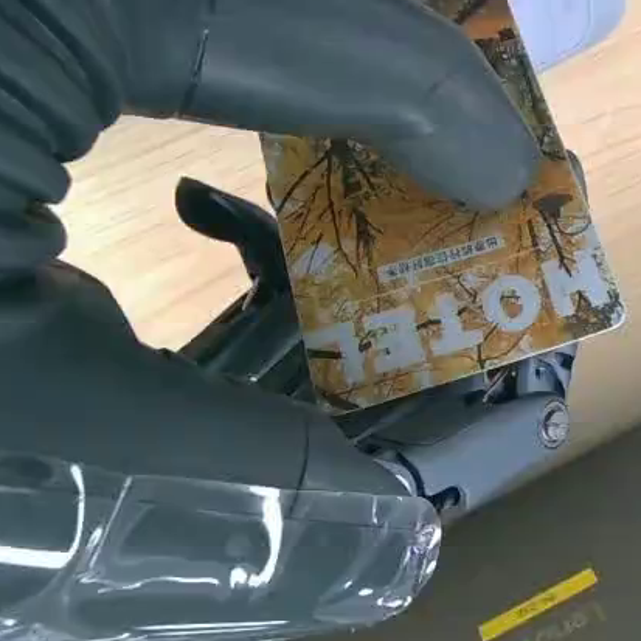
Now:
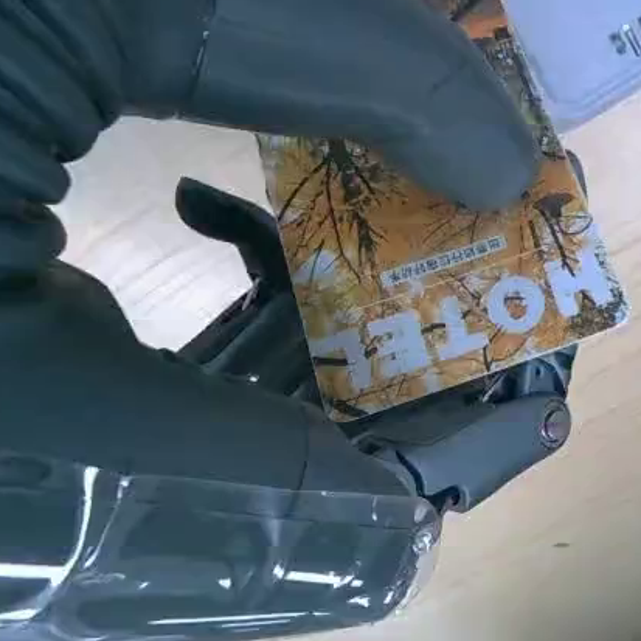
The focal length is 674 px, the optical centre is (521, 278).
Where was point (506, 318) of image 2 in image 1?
moved
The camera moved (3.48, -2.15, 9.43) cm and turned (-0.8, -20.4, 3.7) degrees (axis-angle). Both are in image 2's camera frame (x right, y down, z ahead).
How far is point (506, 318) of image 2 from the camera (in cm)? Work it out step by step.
Match in image 1: it moved, so can't triangulate
Depth by eye ≈ 12.1 cm
